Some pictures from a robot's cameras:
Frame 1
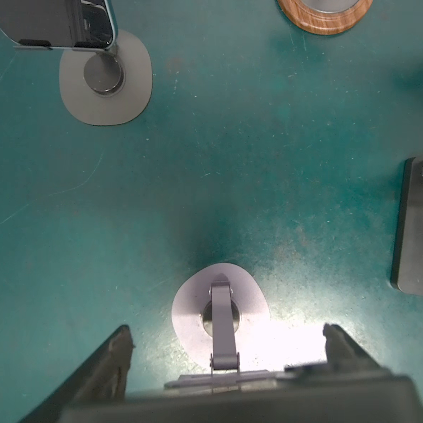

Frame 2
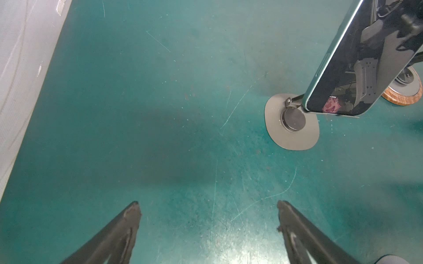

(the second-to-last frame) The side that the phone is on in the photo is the left.
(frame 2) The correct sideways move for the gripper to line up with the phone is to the right.
